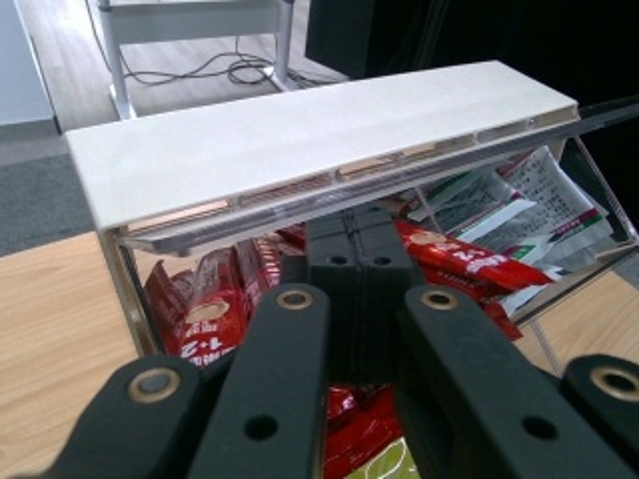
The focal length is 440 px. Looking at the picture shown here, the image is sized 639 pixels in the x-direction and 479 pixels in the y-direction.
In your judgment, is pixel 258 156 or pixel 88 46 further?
pixel 88 46

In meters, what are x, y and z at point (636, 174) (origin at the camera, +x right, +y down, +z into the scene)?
(0.810, -0.166, 1.112)

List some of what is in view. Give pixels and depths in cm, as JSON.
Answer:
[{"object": "red packets", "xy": [208, 304], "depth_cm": 16.2}]

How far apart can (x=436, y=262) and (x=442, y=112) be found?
0.09 metres

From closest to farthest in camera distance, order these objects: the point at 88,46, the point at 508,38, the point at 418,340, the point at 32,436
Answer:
the point at 418,340 < the point at 32,436 < the point at 508,38 < the point at 88,46

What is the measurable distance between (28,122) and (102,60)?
0.68 m

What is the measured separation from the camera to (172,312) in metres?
0.18

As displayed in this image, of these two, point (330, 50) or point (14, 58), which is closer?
point (14, 58)

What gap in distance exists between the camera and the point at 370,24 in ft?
5.33

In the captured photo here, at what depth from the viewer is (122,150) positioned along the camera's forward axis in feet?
0.55

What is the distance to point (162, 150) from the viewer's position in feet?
0.56

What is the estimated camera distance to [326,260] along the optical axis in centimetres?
9.1

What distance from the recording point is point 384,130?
0.20m

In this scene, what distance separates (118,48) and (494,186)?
172.9 cm

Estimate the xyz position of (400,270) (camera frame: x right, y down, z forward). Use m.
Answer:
(0.016, 0.006, 0.088)

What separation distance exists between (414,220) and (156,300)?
0.13 metres

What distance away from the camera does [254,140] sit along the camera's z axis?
0.606 ft

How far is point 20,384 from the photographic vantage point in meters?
0.34
